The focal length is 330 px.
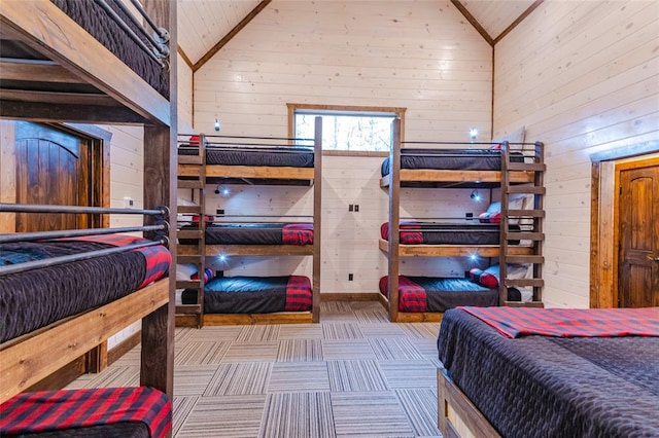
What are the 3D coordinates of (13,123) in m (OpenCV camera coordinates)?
(-1.80, -0.54, 1.85)

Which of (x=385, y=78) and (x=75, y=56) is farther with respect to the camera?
(x=385, y=78)

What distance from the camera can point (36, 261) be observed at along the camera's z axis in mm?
761

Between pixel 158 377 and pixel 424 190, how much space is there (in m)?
4.18

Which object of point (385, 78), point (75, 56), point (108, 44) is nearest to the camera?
point (75, 56)

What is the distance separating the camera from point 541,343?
4.35ft

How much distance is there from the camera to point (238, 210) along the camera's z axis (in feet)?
15.2

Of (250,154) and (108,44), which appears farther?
(250,154)

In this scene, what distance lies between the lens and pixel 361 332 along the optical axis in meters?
3.46

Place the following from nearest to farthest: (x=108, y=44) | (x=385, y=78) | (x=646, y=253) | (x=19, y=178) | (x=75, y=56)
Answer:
(x=75, y=56)
(x=108, y=44)
(x=19, y=178)
(x=646, y=253)
(x=385, y=78)

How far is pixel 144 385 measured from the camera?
150 cm

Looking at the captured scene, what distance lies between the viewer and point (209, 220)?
411cm

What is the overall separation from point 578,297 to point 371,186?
2.73 m

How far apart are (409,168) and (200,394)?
298cm

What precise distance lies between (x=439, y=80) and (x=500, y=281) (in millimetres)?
2976

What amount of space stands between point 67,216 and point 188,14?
2.54m

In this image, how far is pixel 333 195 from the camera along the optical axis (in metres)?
4.77

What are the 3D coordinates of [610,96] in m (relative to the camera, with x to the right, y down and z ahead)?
(2.49, -1.09, 2.89)

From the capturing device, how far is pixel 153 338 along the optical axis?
4.90ft

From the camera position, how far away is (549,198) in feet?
12.1

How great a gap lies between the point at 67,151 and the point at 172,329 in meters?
1.76

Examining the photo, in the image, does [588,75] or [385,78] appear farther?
[385,78]

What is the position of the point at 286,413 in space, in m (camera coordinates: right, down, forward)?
(-0.27, 1.23, 2.05)
